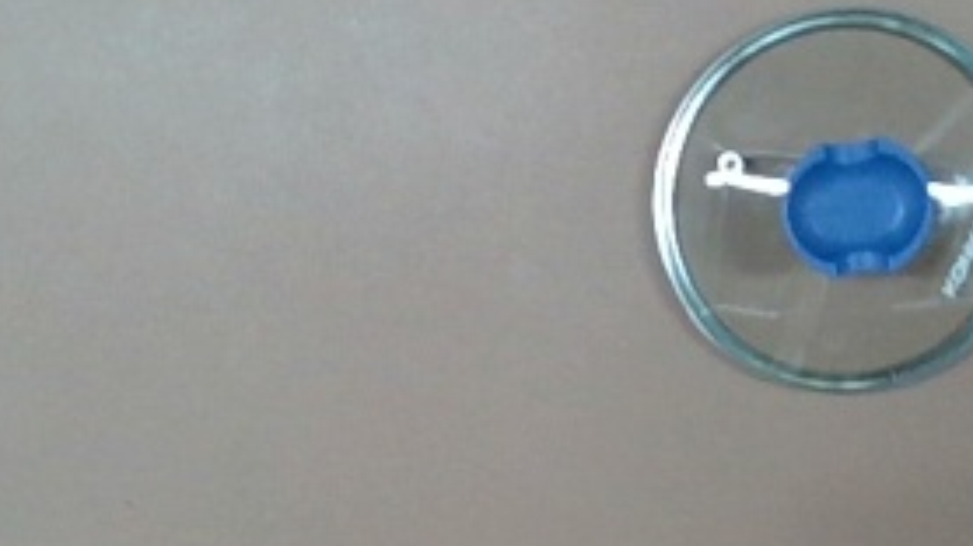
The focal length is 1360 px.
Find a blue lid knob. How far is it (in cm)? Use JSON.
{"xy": [859, 204], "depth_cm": 57.0}
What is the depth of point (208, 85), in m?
0.634
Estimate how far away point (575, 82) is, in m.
0.621
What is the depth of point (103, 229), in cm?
64.9
